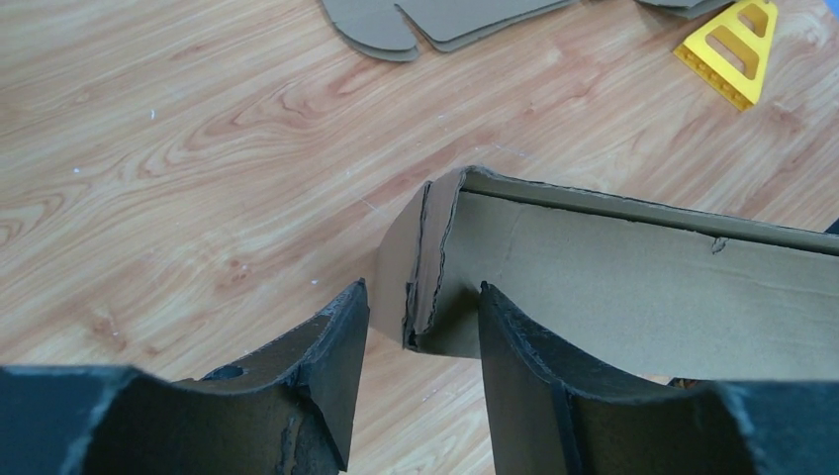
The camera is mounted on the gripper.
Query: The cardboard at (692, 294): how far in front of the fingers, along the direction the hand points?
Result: 1.0 cm
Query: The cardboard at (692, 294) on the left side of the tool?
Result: no
